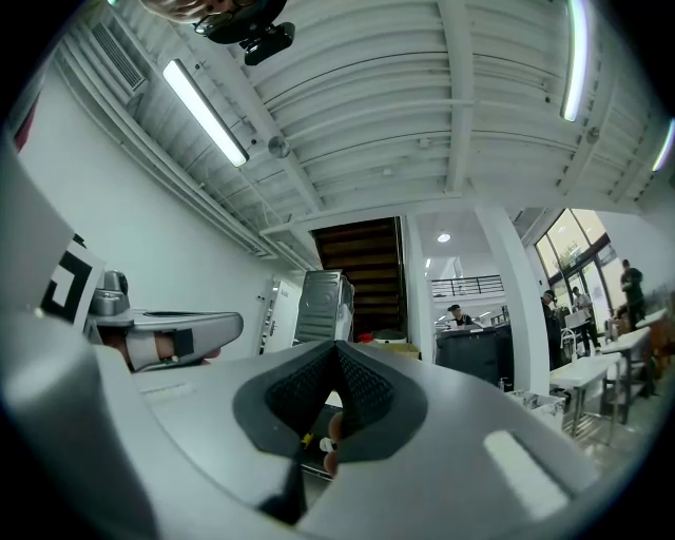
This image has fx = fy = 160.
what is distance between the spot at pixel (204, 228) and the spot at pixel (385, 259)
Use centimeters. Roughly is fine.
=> Estimated: 291 cm.
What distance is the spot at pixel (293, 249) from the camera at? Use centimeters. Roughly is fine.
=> The depth is 288 cm.
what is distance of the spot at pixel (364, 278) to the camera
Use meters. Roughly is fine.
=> Somewhere near 2.66 m.
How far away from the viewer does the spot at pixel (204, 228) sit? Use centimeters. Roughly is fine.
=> I'd say 201 cm.
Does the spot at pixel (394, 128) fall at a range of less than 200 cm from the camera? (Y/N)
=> Y
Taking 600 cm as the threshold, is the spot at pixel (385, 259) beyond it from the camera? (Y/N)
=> N
